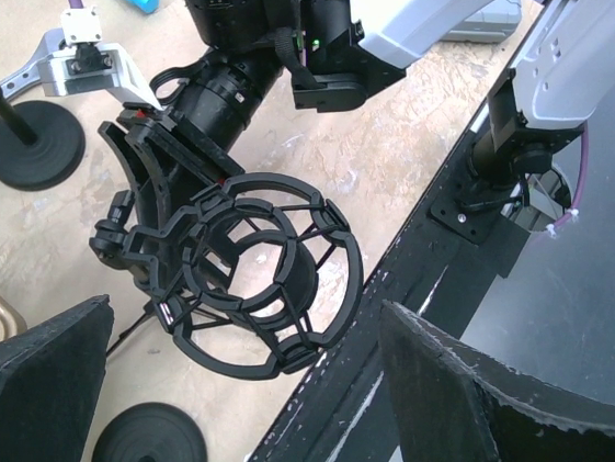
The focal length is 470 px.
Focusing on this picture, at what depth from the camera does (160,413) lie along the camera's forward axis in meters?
0.454

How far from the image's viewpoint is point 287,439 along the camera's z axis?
46.7cm

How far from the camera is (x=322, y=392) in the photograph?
0.485 metres

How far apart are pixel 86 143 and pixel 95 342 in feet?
1.537

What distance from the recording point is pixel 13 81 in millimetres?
527

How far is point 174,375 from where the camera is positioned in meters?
0.472

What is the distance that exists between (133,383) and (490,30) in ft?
1.944

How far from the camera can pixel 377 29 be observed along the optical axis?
1.017 feet

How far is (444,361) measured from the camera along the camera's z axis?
0.098 m

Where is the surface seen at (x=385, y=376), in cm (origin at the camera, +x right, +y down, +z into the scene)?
(7.9, 15.1, 49.3)

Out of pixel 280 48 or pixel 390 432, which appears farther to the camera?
pixel 390 432

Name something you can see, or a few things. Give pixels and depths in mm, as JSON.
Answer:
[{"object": "black shock mount", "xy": [249, 271], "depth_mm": 512}]

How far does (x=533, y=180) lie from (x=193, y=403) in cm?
45.0

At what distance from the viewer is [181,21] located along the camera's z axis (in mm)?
591

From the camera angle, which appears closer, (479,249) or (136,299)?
(136,299)

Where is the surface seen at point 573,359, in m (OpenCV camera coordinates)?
(0.286, 0.138, 0.527)

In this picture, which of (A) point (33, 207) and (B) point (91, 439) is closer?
(B) point (91, 439)

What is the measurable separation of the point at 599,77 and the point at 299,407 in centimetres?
39.3
